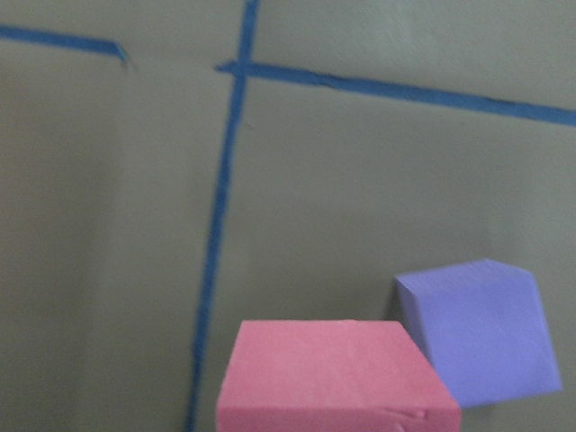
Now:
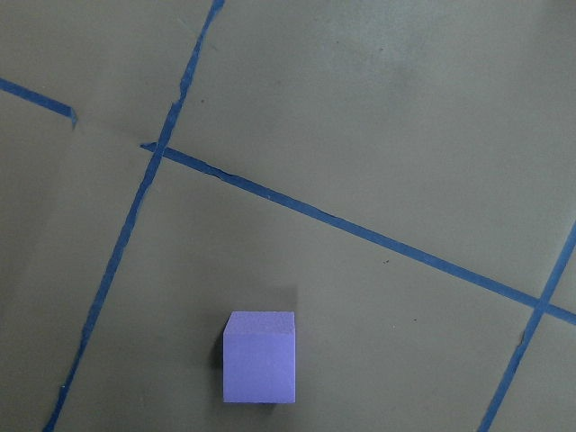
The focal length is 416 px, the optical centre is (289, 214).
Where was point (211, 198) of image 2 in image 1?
[329, 117]
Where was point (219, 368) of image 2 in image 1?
hidden
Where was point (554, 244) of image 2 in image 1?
out of view
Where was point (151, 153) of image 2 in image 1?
[231, 75]
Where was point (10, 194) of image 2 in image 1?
[60, 181]
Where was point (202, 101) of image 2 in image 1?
out of view
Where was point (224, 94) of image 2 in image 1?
out of view
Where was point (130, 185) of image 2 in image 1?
[214, 128]
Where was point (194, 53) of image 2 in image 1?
out of view
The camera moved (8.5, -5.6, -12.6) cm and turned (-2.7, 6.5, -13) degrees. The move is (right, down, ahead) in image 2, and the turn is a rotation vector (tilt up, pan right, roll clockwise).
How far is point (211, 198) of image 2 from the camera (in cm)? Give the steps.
Match in image 1: (329, 117)
Lens distortion: small
With the camera's turn undone = (329, 117) rotated by (2.7, -6.5, 13) degrees = (305, 103)
Parallax in y = 103 − 198 = -95 px
Pixels from centre = 103 − 214 = -111 px
Depth = (focal length × move down − pixels from centre × move ahead) ÷ parallax = (416 × (-5.6) − (-111) × (-12.6)) ÷ (-95) = (-2329.6 − 1398.6) ÷ (-95) = -3728.2 ÷ (-95) = 39.2 cm
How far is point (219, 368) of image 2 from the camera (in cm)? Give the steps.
Match in image 1: hidden, so can't triangulate
Estimated depth ≈ 40.8 cm
